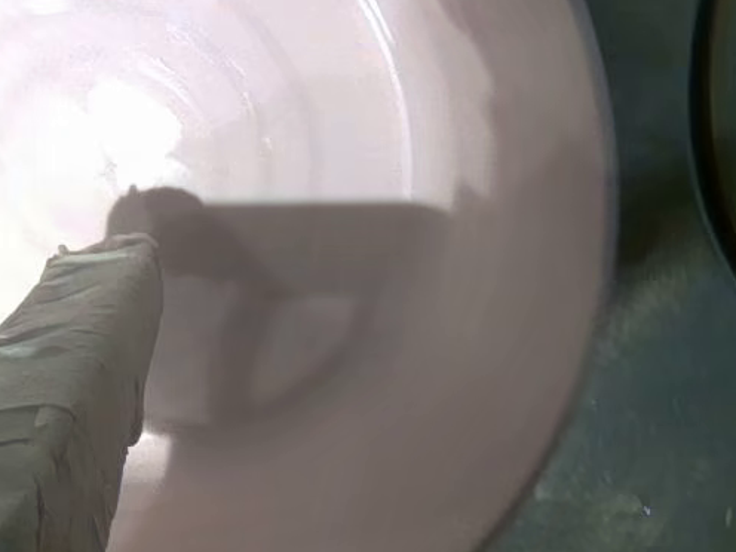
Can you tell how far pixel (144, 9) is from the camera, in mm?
It's 148 mm away.
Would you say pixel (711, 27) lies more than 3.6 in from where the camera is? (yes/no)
yes
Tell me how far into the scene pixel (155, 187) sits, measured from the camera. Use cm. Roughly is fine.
Looks like 16 cm.
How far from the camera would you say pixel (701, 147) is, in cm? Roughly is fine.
Roughly 16 cm from the viewpoint.
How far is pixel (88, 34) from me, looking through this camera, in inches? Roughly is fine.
Roughly 6 in.
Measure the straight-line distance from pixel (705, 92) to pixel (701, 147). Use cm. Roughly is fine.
Close to 1 cm.
